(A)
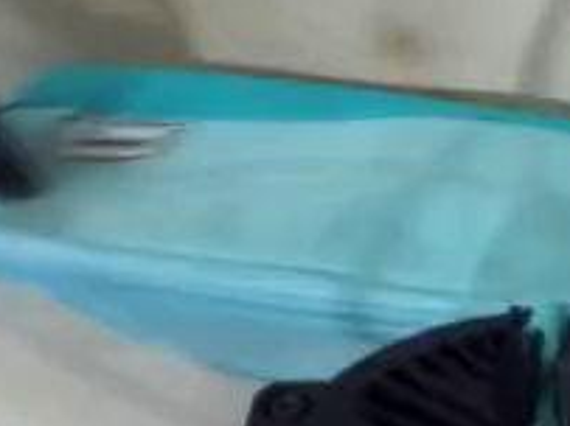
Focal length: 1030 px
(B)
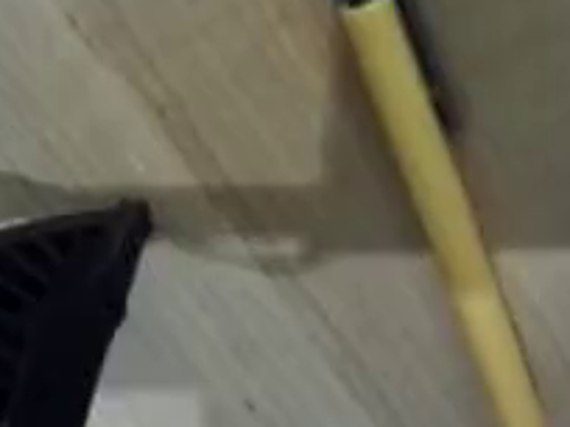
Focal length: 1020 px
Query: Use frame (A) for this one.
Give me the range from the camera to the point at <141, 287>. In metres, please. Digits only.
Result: 0.253
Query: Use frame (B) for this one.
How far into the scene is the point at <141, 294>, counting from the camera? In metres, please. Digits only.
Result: 0.221
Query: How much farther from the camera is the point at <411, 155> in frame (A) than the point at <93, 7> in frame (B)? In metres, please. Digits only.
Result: 0.078
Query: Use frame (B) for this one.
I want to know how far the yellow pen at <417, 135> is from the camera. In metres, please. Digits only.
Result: 0.191
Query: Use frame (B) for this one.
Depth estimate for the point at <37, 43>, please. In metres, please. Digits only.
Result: 0.196
